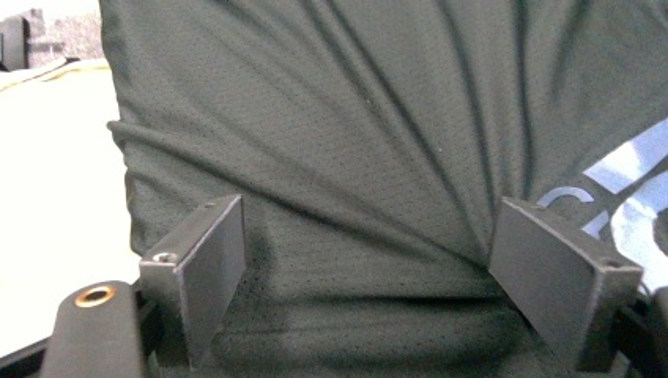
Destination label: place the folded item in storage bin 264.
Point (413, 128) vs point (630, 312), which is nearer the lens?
Going with point (630, 312).
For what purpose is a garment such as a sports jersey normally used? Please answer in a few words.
Wearing on the upper body
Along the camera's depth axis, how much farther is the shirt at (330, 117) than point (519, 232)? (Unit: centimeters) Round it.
Estimated 7 centimetres.
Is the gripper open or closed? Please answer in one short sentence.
The gripper is open.
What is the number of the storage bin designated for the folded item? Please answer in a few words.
Storage bin 264
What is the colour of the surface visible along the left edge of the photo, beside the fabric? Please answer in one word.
White
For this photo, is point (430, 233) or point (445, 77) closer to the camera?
Point (430, 233).
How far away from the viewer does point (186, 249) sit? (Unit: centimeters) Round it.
It's 7 centimetres away.
